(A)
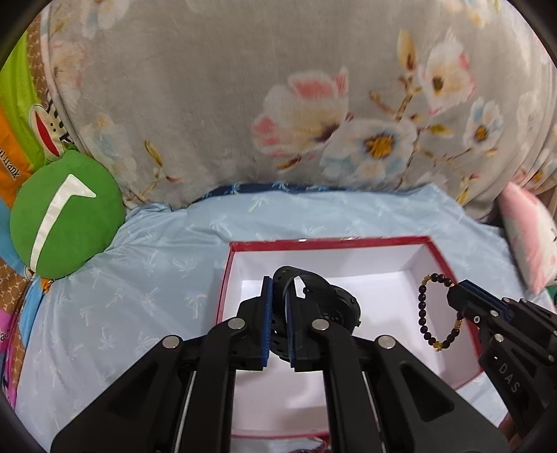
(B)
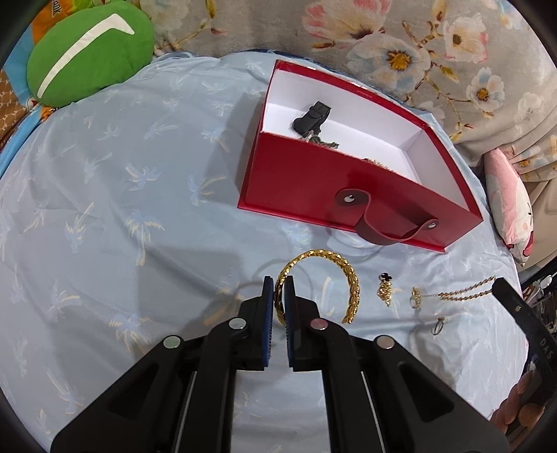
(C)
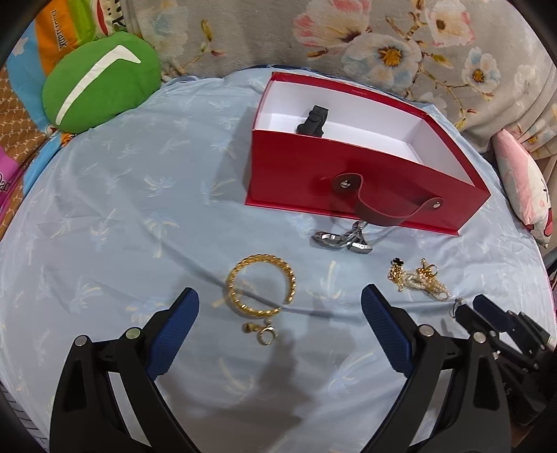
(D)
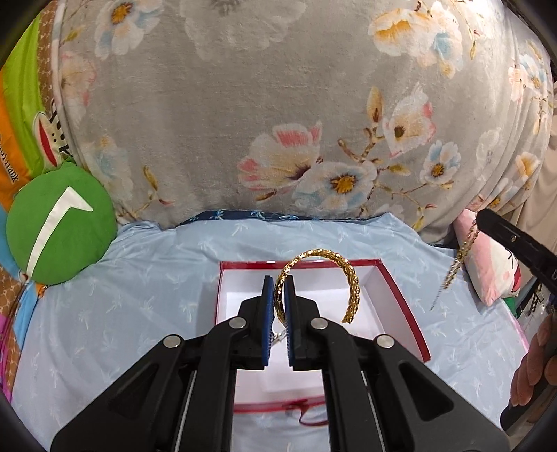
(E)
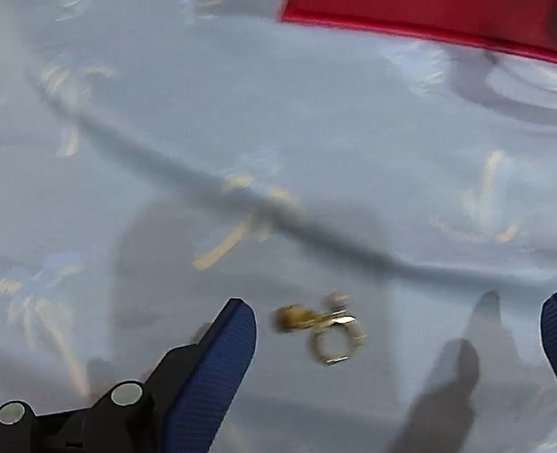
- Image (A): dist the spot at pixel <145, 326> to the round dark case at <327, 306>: 30.2cm.
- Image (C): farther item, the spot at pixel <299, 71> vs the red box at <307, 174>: The spot at pixel <299, 71>.
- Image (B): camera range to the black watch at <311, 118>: 30.3cm.
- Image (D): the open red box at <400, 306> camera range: 33.4cm.
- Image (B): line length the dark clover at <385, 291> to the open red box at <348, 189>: 12.0cm.
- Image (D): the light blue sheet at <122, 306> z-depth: 33.2cm.
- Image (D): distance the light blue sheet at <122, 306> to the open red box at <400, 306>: 55.1cm.
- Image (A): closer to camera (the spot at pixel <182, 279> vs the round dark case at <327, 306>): The round dark case at <327, 306>.
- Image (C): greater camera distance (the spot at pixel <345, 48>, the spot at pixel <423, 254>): The spot at pixel <345, 48>.
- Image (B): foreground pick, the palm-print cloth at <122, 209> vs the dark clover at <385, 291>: The palm-print cloth.
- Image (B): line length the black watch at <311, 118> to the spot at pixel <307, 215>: 17.6cm.
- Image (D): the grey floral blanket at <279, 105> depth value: 35.4cm.
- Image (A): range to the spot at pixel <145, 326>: 26.8cm.
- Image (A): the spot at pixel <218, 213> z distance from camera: 42.2cm.
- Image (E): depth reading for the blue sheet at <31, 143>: 17.4cm.
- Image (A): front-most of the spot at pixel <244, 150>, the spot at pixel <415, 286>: The spot at pixel <415, 286>.
